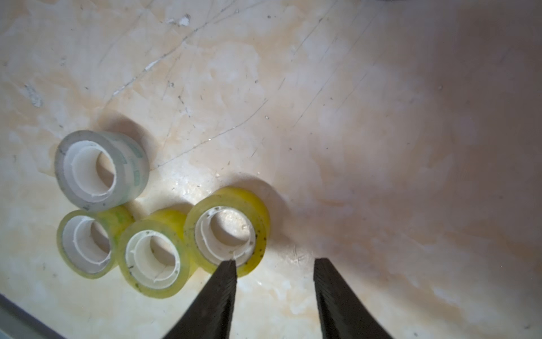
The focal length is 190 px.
1. From where this photo was taken, how far away is the point at <142, 268>? [millimeters] Roughly is fine. Just the number.
122
2. Would you say the point at <417, 208> sits under 48 mm away from the camera?
No
3. Any idea how far the point at <288, 37> is from the point at <83, 156>? [millimeters] Roughly is fine. Just the number.
144
4. Distance between the point at <417, 208> and the point at <281, 33> please
[millimeters] Roughly is fine. Just the number.
126
